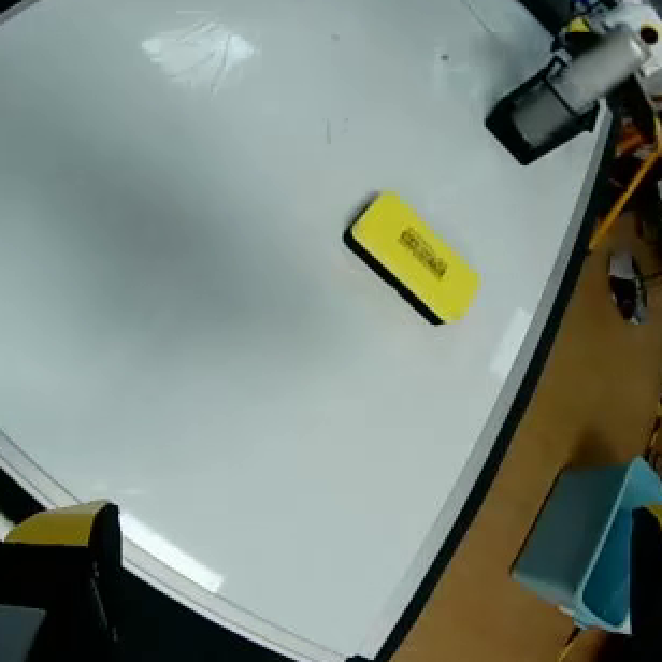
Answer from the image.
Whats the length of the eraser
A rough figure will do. 115 mm
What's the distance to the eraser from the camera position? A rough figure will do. 342 mm
